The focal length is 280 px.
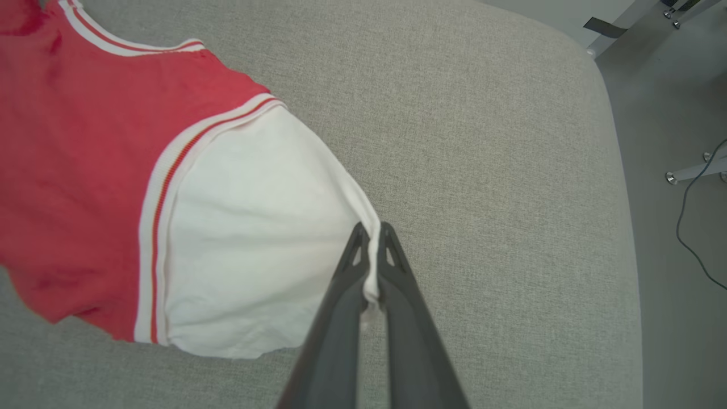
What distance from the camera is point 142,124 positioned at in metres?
0.180

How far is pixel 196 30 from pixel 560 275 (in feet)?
1.128

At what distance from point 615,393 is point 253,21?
400 mm

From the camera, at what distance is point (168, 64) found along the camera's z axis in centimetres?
19.6

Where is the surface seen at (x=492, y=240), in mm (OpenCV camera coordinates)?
(98, 29, 210)

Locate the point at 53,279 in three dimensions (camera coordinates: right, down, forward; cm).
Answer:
(-17.7, 4.4, 15.1)

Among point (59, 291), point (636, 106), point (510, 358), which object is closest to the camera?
point (59, 291)

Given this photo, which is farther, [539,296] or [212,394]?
[539,296]

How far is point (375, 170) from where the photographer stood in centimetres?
20.8

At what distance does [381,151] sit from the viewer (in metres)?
0.214

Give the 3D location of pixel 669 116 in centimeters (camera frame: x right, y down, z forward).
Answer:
(95.1, -26.8, 81.9)

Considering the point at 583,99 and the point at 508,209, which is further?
the point at 583,99

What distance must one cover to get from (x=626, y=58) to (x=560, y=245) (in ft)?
3.623

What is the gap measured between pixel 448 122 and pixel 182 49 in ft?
0.706

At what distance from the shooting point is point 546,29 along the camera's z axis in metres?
0.299

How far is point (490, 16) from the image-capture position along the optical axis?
28.6 centimetres

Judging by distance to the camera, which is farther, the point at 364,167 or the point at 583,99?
the point at 583,99

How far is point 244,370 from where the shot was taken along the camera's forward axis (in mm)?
161

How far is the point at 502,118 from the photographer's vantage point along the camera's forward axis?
0.243 m

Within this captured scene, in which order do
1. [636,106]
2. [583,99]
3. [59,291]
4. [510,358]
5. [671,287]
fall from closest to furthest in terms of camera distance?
[59,291]
[510,358]
[583,99]
[671,287]
[636,106]

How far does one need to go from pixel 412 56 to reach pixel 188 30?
0.186m

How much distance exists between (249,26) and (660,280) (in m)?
0.949

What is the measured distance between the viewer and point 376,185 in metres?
0.205
